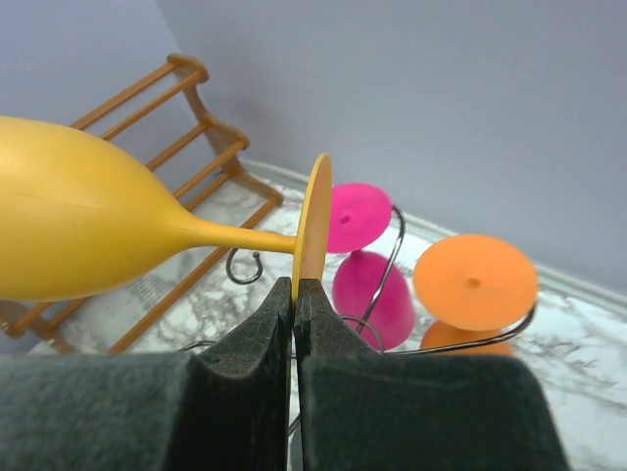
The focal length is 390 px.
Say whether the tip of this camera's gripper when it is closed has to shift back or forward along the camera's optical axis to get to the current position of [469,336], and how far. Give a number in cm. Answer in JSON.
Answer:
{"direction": "forward", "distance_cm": 13.3}

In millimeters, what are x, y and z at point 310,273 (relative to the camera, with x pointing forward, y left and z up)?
(160, 2, -15)

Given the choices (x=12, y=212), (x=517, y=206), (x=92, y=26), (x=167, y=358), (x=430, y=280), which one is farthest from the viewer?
(x=92, y=26)

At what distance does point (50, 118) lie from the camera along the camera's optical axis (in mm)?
653

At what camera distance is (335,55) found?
0.580 m

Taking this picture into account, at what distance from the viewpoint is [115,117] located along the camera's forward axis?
0.661m

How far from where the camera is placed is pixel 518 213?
578 mm

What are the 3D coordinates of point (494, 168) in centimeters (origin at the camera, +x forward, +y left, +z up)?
(55.0, -25.6, 9.9)

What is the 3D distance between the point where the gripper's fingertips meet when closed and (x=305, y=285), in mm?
16

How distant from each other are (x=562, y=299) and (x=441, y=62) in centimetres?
38.9

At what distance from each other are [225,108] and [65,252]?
799 millimetres

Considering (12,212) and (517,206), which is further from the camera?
(517,206)

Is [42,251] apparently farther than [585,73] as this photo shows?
No

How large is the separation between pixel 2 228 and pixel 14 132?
39 millimetres

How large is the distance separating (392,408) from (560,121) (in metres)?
0.523

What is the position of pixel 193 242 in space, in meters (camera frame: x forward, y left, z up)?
(0.158, 0.050, -0.002)

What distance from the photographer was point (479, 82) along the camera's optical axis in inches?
18.67

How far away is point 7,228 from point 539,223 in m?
0.618

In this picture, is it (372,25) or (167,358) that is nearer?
(167,358)

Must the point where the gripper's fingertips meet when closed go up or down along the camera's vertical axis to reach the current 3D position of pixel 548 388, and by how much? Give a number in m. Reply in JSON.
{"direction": "down", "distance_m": 0.180}

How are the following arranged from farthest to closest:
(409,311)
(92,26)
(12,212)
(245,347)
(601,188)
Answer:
(92,26)
(601,188)
(409,311)
(12,212)
(245,347)

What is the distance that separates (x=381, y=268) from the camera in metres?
0.354

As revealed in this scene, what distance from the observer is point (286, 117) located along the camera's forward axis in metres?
0.761

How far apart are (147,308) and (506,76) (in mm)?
693

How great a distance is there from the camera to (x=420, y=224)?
71.9 cm

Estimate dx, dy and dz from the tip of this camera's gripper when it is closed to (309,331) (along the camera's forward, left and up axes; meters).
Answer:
(-0.057, -0.005, -0.004)

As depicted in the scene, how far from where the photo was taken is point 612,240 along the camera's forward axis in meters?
0.514
